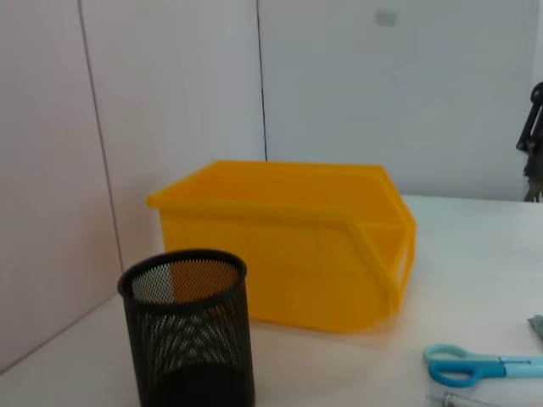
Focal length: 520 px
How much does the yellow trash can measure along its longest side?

It's 9.3 inches long.

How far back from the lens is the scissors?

Approximately 14.7 inches.

